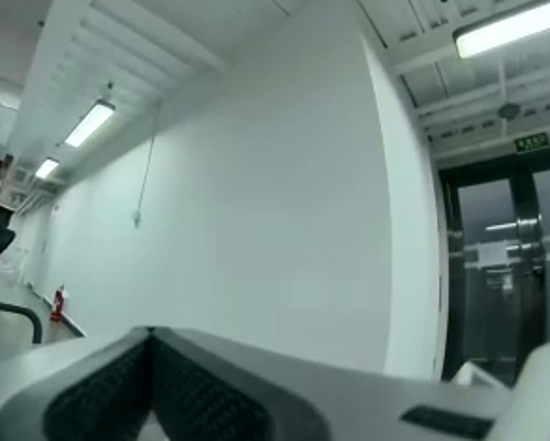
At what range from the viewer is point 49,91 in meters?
2.089

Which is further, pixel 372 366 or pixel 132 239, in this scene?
pixel 132 239

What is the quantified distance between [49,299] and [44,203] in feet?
7.430

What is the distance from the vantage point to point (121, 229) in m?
2.334

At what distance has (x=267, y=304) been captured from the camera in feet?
4.327

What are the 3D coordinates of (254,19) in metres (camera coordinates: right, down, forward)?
(-0.045, -1.351, 1.706)

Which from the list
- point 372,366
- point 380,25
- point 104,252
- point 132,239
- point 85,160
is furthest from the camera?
point 85,160

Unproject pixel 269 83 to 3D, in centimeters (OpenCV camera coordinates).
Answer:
(0.6, -82.2, 165.7)

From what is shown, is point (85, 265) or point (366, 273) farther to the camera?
point (85, 265)

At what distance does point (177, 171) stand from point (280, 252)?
1.113m

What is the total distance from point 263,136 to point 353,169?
0.580m

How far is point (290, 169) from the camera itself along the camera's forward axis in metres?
1.435

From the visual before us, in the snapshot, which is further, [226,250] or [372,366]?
[226,250]

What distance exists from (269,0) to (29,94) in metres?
2.415

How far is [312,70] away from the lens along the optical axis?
4.861ft

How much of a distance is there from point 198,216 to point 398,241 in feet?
3.691

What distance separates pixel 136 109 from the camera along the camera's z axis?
2594mm

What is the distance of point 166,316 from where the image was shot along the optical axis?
5.533 feet

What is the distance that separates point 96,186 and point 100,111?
4.303 feet

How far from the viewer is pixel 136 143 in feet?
8.522

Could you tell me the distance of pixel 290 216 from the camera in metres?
1.369

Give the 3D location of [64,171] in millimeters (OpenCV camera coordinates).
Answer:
(-3620, -837, 3975)

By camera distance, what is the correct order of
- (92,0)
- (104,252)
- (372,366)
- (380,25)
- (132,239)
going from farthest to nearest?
(104,252) → (132,239) → (380,25) → (92,0) → (372,366)
